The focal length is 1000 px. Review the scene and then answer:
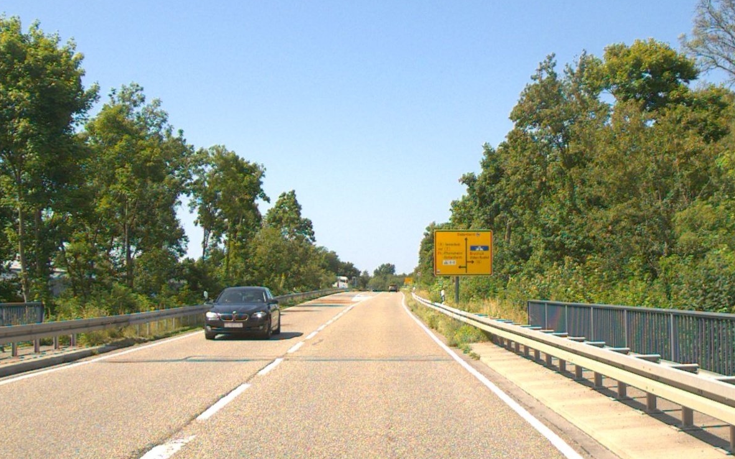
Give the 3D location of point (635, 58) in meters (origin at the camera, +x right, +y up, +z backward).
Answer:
(12.96, 7.87, -48.70)

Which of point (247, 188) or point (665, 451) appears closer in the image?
point (665, 451)

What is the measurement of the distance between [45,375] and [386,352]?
807 cm

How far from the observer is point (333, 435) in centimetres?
982

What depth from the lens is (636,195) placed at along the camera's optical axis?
3458 centimetres

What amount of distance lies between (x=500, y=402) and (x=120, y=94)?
51189mm

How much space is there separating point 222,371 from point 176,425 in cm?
652

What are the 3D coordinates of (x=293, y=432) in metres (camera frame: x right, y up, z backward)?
(-0.74, -1.94, -10.02)

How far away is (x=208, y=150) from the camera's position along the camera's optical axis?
75526 millimetres

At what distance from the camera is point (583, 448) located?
29.6 feet

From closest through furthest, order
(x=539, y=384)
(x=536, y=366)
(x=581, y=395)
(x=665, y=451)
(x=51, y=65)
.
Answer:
(x=665, y=451)
(x=581, y=395)
(x=539, y=384)
(x=536, y=366)
(x=51, y=65)

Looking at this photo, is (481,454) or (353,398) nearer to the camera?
(481,454)

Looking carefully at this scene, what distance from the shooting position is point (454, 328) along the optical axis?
1140 inches

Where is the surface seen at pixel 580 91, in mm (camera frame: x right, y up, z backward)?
(9736, 6031, -45969)

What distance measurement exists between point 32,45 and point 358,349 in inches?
821

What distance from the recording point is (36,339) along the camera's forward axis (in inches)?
846

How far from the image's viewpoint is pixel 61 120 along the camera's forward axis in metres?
37.5

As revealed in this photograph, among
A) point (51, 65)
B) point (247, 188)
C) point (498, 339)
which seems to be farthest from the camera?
point (247, 188)

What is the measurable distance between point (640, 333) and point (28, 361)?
11.1 m

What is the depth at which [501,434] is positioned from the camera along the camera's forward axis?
32.2ft

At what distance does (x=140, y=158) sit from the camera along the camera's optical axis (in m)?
51.8

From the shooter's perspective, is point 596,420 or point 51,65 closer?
point 596,420

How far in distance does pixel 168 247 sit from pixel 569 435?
2091 inches
